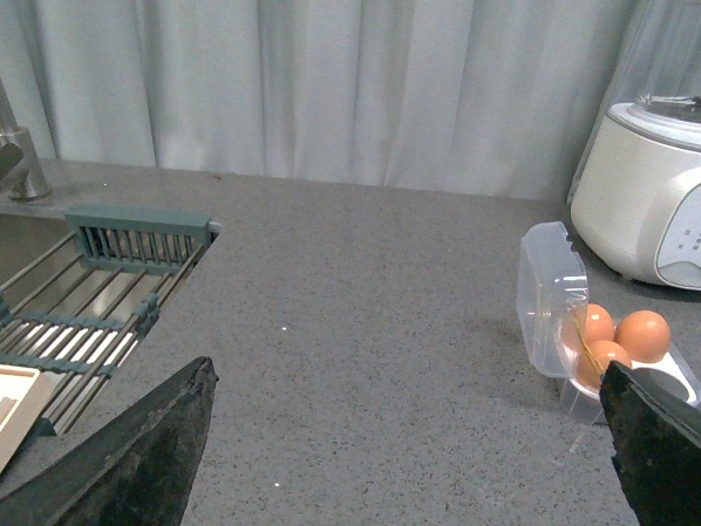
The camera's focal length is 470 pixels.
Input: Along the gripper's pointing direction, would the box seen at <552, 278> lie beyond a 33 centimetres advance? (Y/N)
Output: N.
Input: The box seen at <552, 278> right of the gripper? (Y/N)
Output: Y.
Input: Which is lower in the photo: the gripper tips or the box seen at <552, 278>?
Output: The gripper tips.
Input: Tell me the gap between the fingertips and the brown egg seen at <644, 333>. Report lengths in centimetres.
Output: About 35.7 centimetres.
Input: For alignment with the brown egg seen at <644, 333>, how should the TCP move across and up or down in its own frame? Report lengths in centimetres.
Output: Right: 22.2 centimetres, down: 15.5 centimetres.
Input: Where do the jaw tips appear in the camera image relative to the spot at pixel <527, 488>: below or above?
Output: Above.
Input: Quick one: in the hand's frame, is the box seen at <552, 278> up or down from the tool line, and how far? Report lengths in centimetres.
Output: Down: 8.3 centimetres.
